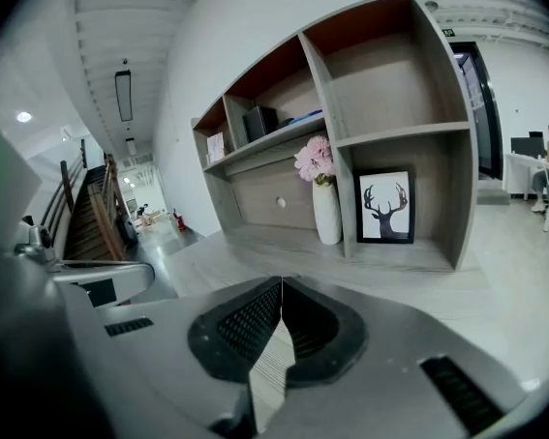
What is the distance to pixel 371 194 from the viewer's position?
0.33 m

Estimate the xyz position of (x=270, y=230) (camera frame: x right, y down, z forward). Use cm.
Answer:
(-1.7, 4.8, 63.1)

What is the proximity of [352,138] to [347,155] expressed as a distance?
0.274 ft

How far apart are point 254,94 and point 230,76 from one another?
0.877 ft

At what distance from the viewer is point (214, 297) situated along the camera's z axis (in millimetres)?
70

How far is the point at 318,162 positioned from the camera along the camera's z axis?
0.31m

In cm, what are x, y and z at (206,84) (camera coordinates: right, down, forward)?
(-42.5, -80.2, 63.0)

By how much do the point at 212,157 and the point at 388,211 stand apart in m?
0.71

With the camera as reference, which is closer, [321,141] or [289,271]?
[321,141]

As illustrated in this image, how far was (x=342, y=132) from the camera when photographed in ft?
0.90

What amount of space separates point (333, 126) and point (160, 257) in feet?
7.53

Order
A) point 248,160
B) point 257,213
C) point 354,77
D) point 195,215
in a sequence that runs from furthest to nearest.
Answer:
point 195,215 > point 257,213 > point 248,160 > point 354,77

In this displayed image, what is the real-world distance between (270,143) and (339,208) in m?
0.28

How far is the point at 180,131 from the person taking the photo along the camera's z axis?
3.800 ft

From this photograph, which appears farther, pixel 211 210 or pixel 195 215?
pixel 195 215

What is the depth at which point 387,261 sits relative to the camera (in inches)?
10.98

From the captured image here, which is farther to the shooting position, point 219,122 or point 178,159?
point 178,159

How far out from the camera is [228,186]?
746 mm

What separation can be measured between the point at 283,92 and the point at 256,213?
1.737 ft

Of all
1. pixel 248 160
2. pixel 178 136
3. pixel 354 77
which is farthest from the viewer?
pixel 178 136

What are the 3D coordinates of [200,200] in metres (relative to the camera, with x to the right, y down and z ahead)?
(-0.735, -0.179, 1.368)

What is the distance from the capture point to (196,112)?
2.724 feet

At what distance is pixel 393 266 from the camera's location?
26.0 centimetres
